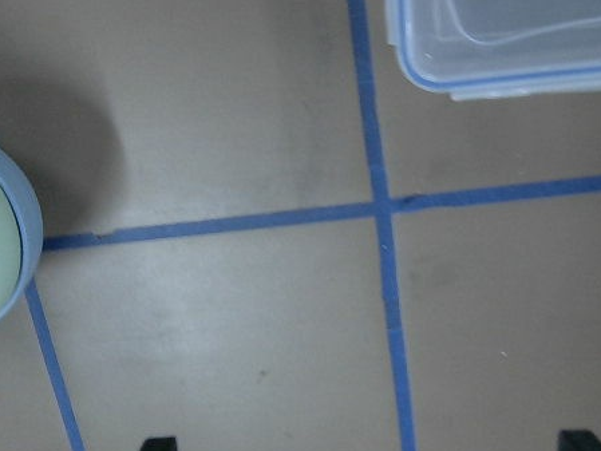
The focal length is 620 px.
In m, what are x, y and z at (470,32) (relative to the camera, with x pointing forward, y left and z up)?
(0.344, -0.095, 0.107)

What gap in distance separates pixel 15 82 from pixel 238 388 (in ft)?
0.814

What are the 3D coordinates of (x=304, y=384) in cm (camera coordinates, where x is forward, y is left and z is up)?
(42.7, -0.3, -11.0)

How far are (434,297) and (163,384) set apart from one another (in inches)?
7.88

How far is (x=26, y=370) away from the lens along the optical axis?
456 mm

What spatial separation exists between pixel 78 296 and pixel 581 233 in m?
0.330

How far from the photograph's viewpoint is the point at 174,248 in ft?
1.344

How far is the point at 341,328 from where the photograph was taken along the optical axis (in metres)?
0.410

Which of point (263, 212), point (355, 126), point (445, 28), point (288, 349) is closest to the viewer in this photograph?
point (445, 28)

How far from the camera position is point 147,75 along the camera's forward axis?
378mm

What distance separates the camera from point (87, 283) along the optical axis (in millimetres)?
427

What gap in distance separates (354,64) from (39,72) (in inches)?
7.65

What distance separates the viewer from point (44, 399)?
0.462 m

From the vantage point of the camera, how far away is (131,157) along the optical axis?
0.395 m

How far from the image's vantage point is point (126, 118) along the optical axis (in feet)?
1.273

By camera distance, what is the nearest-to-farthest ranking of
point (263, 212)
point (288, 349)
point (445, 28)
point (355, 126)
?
point (445, 28) < point (355, 126) < point (263, 212) < point (288, 349)

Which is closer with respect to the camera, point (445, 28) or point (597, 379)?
point (445, 28)

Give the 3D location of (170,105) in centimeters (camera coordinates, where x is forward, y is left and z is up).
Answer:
(38.1, 7.9, 7.3)

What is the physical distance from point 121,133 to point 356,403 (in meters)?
0.237

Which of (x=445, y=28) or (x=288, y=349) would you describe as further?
(x=288, y=349)

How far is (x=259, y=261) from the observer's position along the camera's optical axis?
404mm

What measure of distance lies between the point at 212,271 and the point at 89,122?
0.399 feet
